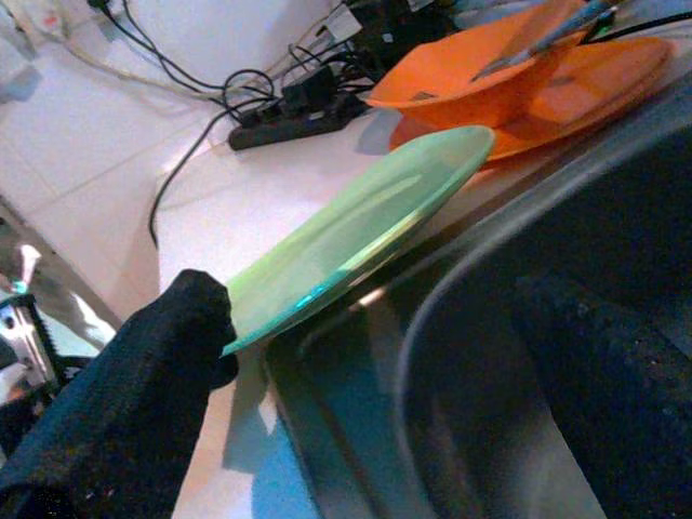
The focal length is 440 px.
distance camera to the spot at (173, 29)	705mm
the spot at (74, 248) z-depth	785mm
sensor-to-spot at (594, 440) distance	73mm
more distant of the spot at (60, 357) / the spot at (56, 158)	the spot at (56, 158)
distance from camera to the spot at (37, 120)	687mm
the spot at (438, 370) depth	244mm
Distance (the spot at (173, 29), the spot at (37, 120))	263mm
